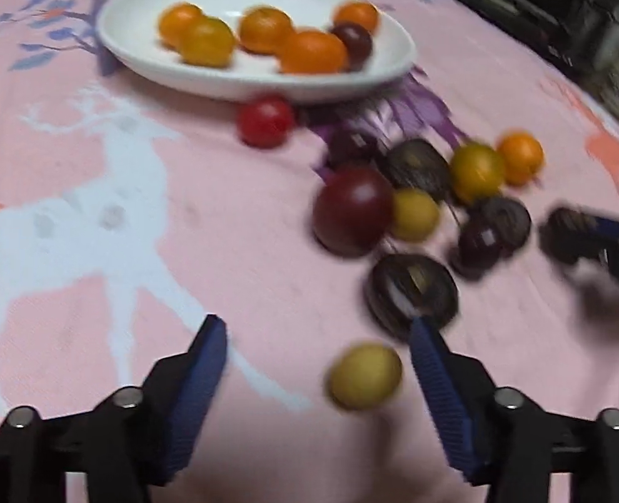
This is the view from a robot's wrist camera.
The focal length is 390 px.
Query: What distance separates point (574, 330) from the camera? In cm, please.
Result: 17
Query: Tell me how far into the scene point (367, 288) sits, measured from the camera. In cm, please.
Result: 15
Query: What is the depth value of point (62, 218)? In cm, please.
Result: 15
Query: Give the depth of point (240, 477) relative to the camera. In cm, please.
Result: 11
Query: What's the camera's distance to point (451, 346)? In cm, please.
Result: 16
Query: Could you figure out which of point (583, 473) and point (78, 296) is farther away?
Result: point (78, 296)
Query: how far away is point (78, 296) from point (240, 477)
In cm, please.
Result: 9
